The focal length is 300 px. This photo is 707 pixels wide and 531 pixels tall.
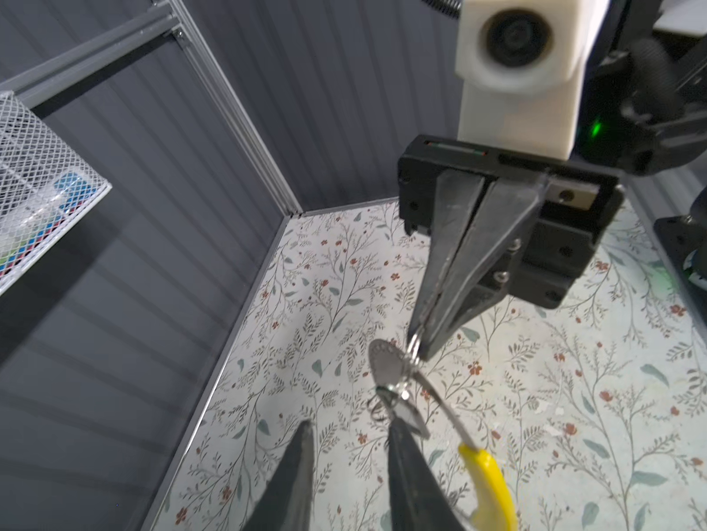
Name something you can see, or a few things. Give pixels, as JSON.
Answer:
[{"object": "small dull metal key", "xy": [387, 367]}]

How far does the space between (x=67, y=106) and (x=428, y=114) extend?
59.6cm

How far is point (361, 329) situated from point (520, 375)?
0.799 feet

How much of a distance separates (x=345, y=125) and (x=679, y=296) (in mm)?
615

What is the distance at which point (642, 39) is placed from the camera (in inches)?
6.61

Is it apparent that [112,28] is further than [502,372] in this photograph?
Yes

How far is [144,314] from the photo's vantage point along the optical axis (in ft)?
1.608

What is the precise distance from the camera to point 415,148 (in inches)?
6.42

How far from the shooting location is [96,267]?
0.431 m

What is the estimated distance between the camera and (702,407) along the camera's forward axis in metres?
0.320

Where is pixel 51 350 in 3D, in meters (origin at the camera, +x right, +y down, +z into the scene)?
(-0.393, 0.103, 0.379)

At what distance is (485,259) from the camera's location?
4.94 inches

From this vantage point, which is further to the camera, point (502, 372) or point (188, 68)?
point (188, 68)

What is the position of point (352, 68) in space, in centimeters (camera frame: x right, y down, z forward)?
(-0.2, -35.7, 57.8)

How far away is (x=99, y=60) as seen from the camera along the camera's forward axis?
1.413ft

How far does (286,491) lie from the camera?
0.216 feet

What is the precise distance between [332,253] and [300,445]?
0.596 m

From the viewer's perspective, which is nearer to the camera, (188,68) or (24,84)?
(24,84)
